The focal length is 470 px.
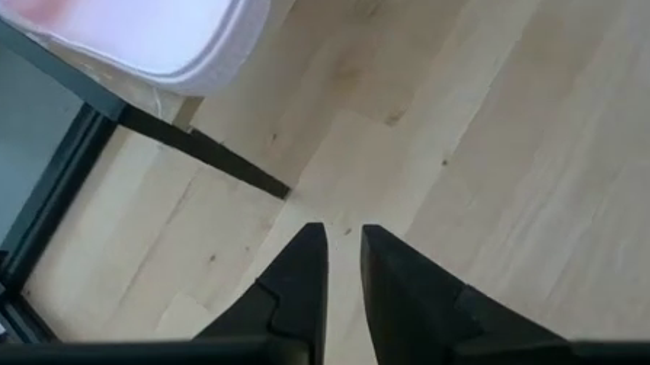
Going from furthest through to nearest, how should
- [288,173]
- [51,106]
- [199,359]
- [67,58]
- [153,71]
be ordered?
1. [51,106]
2. [288,173]
3. [67,58]
4. [153,71]
5. [199,359]

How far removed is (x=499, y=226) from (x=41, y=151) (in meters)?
1.90

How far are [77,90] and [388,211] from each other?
8.46 inches

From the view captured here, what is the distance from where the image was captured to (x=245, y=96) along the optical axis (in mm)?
411

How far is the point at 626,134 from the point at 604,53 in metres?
0.06

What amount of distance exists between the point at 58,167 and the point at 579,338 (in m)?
0.47

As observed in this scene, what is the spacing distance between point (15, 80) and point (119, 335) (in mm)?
1977

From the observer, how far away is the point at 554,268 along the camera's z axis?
0.30 metres

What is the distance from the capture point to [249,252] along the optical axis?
37.7cm

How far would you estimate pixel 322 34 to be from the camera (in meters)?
0.39

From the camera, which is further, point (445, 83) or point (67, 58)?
point (445, 83)

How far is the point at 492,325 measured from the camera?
0.07 m

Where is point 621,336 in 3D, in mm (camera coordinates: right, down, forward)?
(168, 87, 276)

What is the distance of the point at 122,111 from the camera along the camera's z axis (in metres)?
0.21

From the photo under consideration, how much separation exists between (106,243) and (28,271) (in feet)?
0.34

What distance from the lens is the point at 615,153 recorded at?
0.30 m

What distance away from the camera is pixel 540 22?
32.9 cm

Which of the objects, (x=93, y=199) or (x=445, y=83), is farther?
(x=93, y=199)

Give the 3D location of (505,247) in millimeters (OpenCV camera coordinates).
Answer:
(115, 42, 308)

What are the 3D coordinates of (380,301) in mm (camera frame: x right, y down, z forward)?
(10, 22, 90)

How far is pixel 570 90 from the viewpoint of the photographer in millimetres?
313

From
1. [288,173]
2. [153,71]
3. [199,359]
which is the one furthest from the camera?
[288,173]
